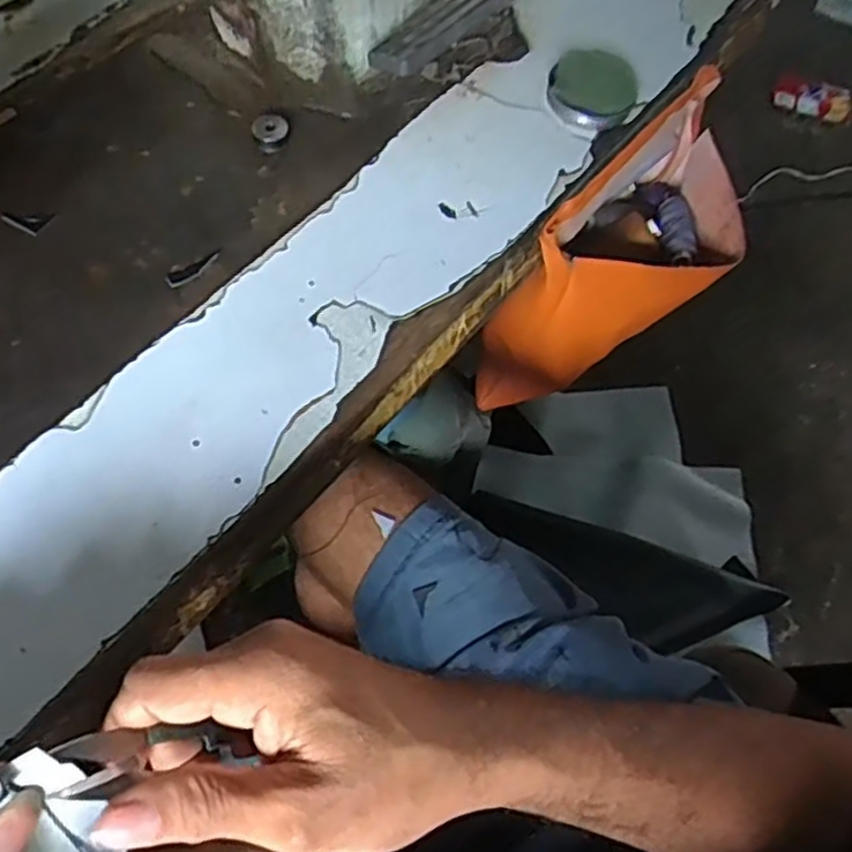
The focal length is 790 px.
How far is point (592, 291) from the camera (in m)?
0.51
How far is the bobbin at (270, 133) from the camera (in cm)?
47.2
